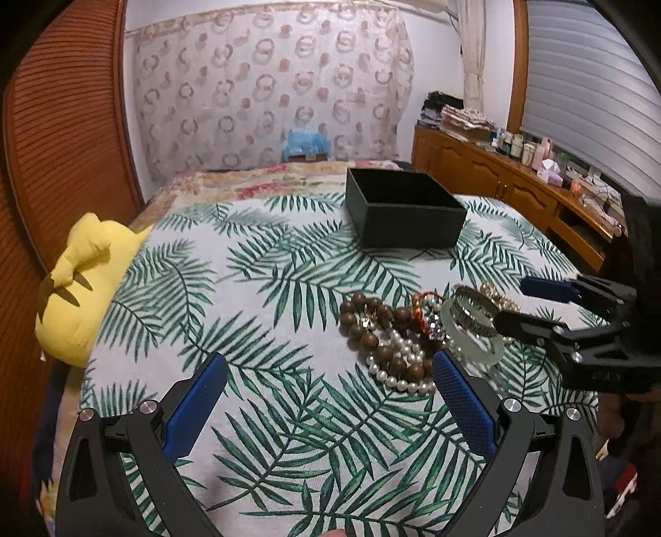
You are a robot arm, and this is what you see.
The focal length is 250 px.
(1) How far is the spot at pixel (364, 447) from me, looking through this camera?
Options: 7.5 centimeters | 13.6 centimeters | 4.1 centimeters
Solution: 13.6 centimeters
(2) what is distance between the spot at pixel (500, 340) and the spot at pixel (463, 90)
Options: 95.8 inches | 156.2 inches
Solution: 95.8 inches
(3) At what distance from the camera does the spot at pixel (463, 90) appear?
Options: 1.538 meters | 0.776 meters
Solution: 1.538 meters
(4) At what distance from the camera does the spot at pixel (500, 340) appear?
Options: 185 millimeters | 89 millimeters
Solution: 185 millimeters
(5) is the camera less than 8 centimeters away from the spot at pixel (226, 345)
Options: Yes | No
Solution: No
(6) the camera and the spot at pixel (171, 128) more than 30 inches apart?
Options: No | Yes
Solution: Yes
